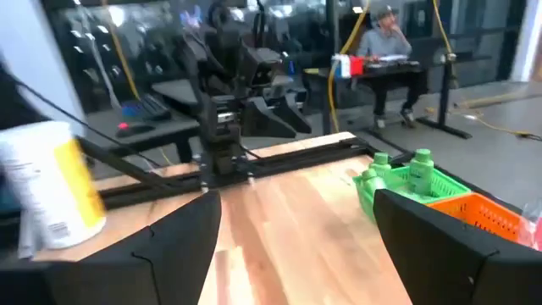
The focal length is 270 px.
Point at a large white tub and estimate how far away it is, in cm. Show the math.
Position in the image: (51, 186)
Edges: (39, 123), (65, 247)
Size in the image = √((65 - 39)² + (247 - 123)²) = 127 px
True size ≈ 22.5 cm
Distance from the camera = focal length × true size / size in the image = 270 × 22.5 / 127 = 47.8 cm
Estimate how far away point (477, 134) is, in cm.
280.2
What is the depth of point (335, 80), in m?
2.368
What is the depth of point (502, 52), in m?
4.071
